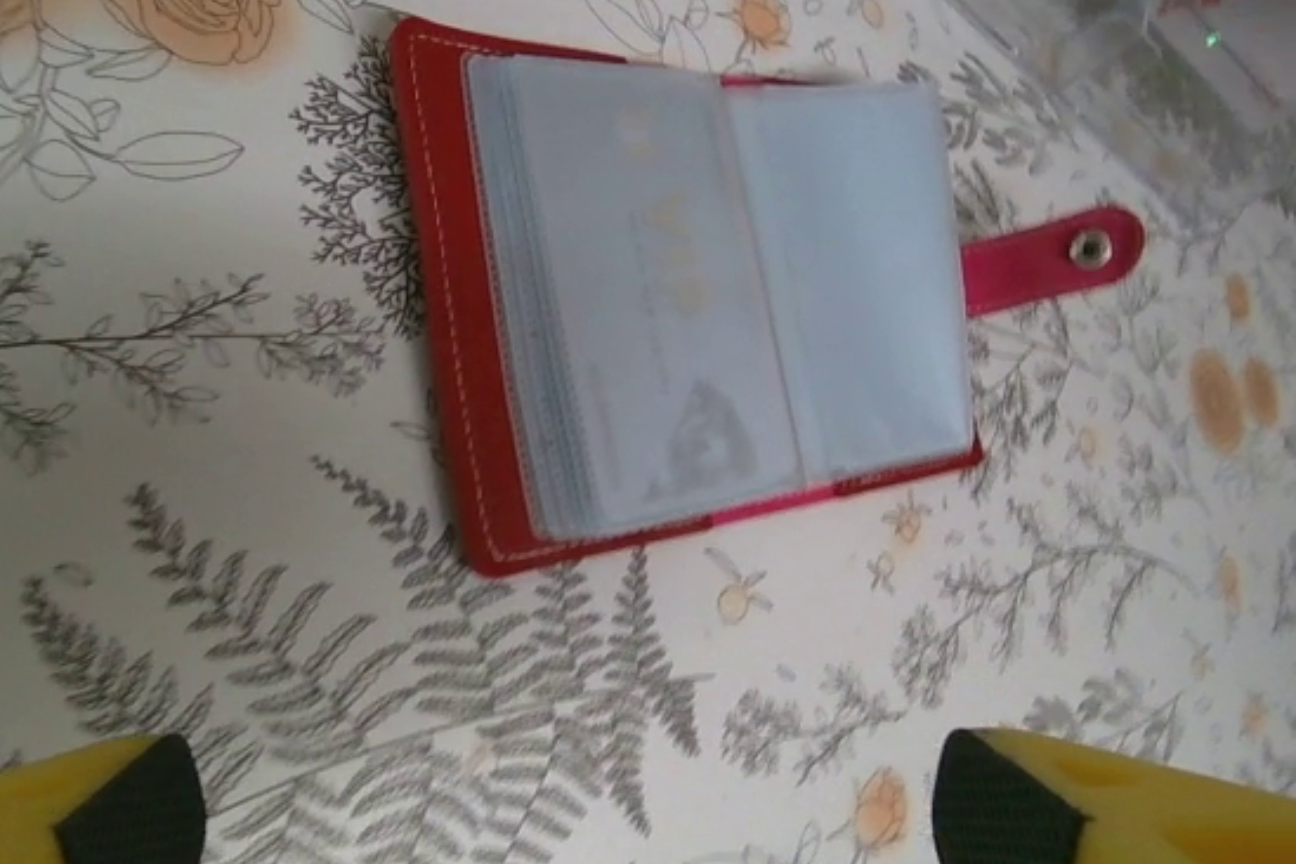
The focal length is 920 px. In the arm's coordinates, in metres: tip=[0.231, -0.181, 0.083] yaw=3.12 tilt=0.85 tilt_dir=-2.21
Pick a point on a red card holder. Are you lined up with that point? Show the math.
Red card holder: pixel (1046, 260)
Where the gripper would land, going straight down: (331, 725)
Error right in the image ≈ 0.188 m
Error up in the image ≈ 0.111 m
Image right, in the arm's axes = (cos(yaw), sin(yaw)) = (cos(3.12), sin(3.12)) = (-1.000, 0.022)
Image up, in the arm's axes = (-sin(yaw), cos(yaw)) = (-0.022, -1.000)
Move = error right × image right + error up × image up = 0.188 × (-1.000, 0.022) + 0.111 × (-0.022, -1.000) = (-0.190, -0.107) m
New position = tip + move = (0.231, -0.181) + (-0.190, -0.107) = (0.041, -0.288) m
Distance to move = √((-0.190)² + (-0.107)²) = 0.218 m
Lined up (within 0.02 m)? 0.218 ≥ 0.02, so no
